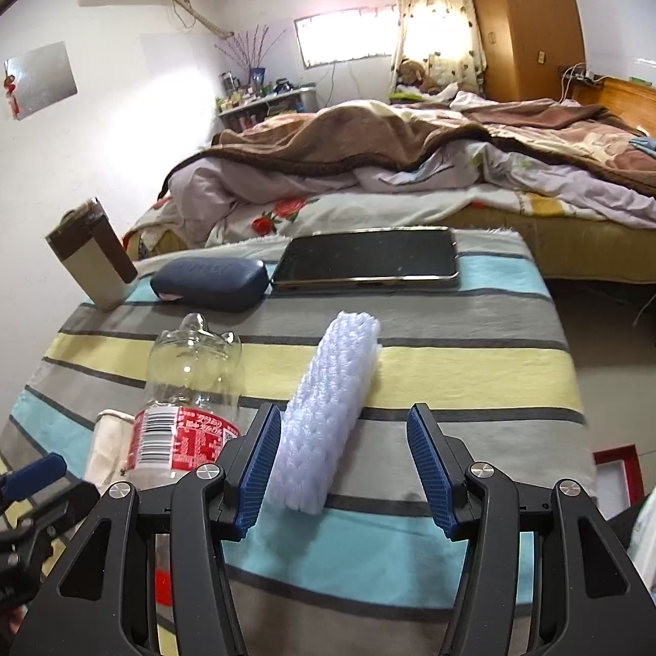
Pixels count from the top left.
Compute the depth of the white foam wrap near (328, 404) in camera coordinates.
14.1 cm or so.

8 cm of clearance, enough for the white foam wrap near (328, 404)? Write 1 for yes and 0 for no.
1

